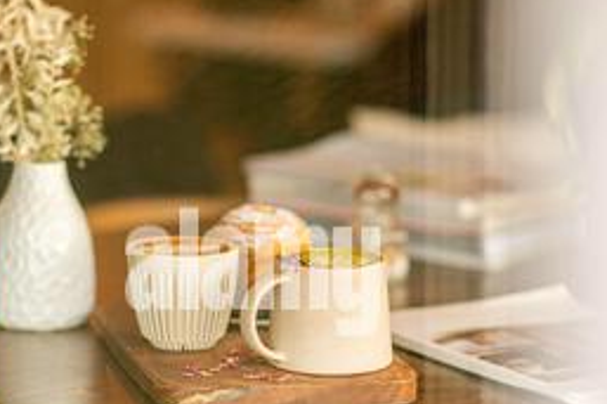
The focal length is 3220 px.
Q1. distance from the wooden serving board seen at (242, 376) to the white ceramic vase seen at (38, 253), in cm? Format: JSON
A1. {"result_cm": 28.7}

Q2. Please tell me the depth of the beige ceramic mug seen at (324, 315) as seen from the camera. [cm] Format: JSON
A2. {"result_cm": 243.1}

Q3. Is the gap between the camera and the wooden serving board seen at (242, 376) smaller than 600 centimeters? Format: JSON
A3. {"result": true}

